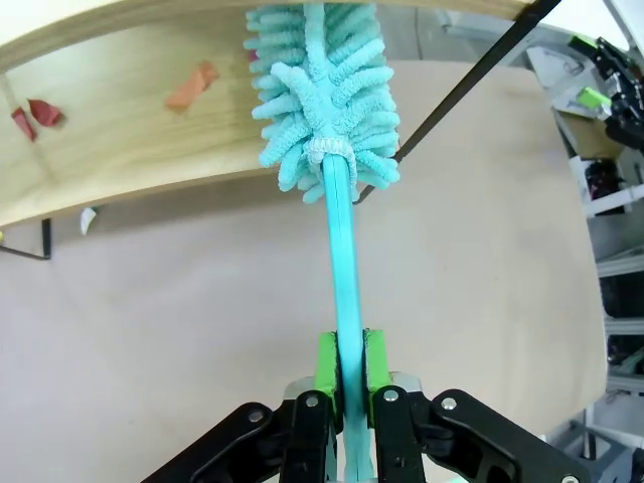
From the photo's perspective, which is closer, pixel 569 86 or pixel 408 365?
pixel 408 365

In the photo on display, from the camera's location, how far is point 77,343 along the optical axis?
1.185ft

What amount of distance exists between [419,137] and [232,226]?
25.0 centimetres

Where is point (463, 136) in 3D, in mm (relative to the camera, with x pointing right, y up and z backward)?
(202, 162, -493)

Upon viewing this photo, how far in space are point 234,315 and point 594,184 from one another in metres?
2.087

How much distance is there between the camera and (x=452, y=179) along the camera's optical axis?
47.8cm

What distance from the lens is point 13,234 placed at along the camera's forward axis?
359 millimetres

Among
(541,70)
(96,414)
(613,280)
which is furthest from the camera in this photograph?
(541,70)

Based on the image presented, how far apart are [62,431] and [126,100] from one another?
0.405 meters

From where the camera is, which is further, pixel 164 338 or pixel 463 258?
pixel 463 258

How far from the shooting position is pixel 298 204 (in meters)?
0.434

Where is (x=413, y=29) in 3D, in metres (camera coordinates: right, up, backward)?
(0.415, 1.027, -1.480)

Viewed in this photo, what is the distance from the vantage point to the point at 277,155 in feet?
0.474

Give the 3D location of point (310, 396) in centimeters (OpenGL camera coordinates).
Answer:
(-0.4, -4.5, -10.5)

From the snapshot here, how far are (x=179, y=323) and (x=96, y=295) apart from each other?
11.2 centimetres

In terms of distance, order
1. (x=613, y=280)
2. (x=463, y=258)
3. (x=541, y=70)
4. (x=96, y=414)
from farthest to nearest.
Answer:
(x=541, y=70), (x=613, y=280), (x=463, y=258), (x=96, y=414)

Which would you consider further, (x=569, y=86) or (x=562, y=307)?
(x=569, y=86)

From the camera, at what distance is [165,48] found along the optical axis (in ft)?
0.876

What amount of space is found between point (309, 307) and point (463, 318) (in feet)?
0.672

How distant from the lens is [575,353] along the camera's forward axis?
1.598ft

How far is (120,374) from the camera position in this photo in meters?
0.367

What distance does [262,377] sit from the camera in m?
0.398

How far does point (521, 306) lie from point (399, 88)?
36.2cm
